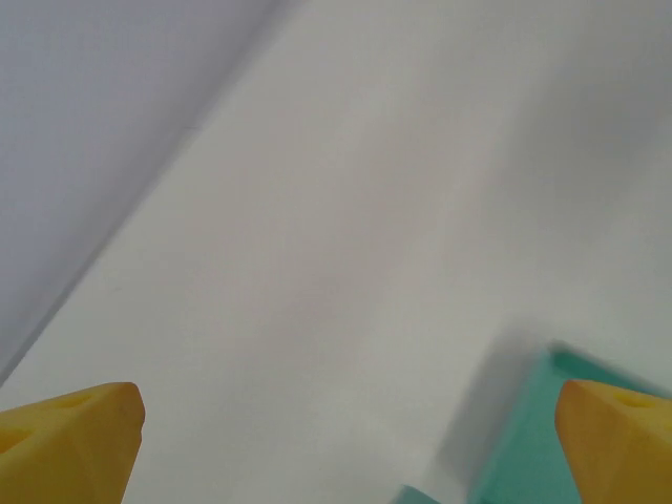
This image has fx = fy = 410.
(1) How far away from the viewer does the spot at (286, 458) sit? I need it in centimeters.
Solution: 31.5 cm
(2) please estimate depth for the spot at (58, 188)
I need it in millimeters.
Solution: 437 mm
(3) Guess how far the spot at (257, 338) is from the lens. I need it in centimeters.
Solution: 35.8 cm
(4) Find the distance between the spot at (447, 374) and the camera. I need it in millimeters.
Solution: 298 mm
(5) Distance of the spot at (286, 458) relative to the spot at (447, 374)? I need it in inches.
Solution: 5.5 in
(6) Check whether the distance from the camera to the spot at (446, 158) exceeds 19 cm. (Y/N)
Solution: Y
